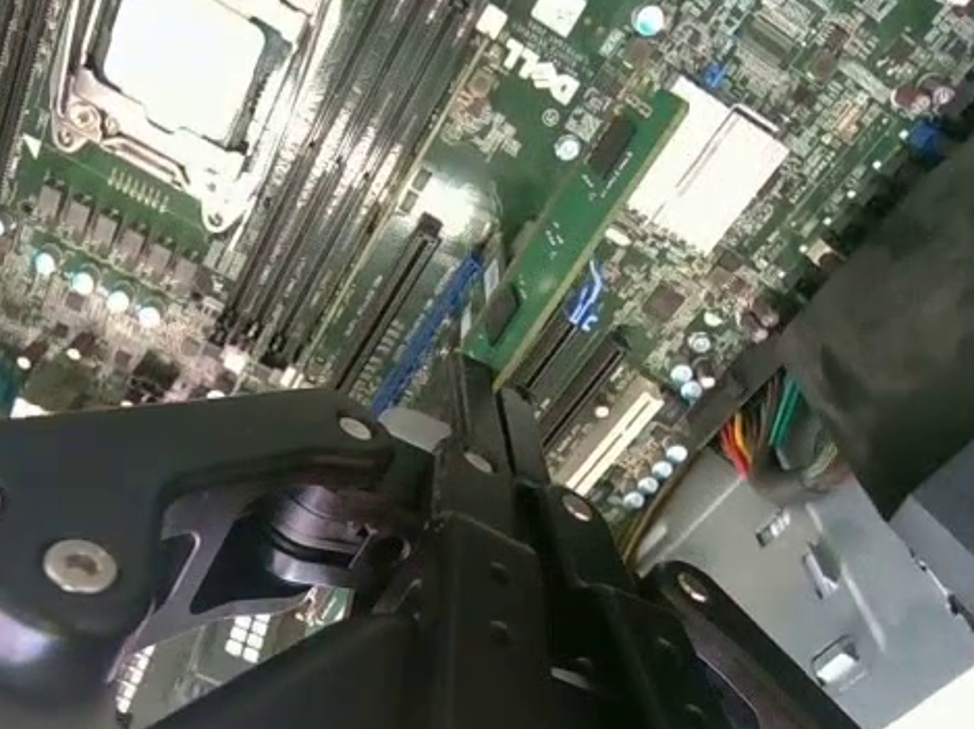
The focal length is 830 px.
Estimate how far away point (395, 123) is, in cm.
26.9
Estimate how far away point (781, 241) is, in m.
0.283
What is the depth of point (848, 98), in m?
0.257
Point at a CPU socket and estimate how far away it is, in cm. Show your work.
Location: (190, 55)
Edges: (61, 45), (294, 104)
Apparent size = √((294 − 61)² + (104 − 45)²) = 240 px
True size ≈ 7.6 cm
Distance = focal length × true size / apparent size = 830 × 7.6 / 240 = 26.3 cm
